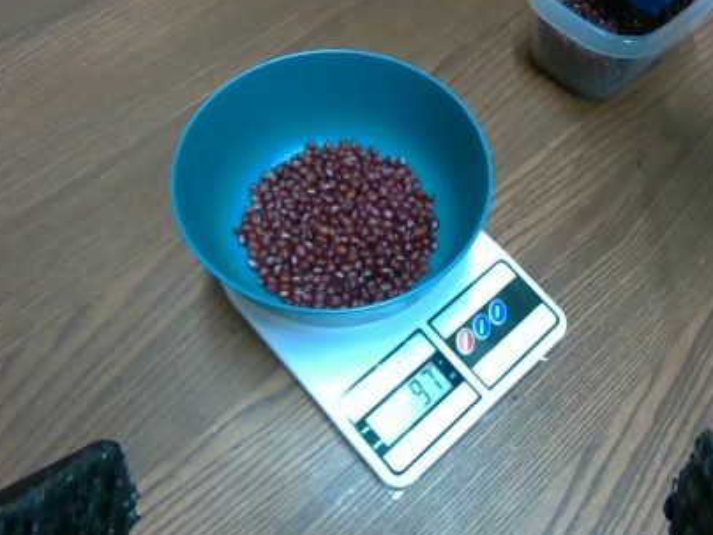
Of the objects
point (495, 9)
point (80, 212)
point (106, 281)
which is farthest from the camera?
point (495, 9)

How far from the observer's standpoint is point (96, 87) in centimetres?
47.3

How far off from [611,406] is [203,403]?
249 mm

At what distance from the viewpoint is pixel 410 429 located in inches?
12.77

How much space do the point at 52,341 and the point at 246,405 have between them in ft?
0.427

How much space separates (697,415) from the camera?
33.5 cm

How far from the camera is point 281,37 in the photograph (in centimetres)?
49.3

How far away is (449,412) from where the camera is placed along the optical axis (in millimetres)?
328

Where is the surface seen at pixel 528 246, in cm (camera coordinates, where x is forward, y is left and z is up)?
(39.4, -12.2, 1.5)

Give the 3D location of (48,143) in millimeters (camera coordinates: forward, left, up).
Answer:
(448, 226, 91)

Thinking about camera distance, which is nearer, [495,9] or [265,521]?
[265,521]

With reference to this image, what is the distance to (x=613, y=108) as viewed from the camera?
17.69 inches

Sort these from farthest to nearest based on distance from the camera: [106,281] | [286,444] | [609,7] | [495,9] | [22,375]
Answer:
[495,9] > [609,7] > [106,281] > [22,375] > [286,444]

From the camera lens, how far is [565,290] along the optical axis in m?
0.378

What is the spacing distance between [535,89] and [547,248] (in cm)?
15.0

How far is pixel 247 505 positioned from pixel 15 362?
0.171 meters

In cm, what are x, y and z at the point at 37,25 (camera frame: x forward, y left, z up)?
(50.6, 26.4, 20.2)

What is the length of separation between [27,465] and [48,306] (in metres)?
0.099

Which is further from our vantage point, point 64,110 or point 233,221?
point 64,110

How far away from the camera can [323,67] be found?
13.65 inches

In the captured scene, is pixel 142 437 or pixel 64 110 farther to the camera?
pixel 64 110

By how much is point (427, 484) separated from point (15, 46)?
47.2 centimetres

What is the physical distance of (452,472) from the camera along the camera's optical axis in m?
0.328
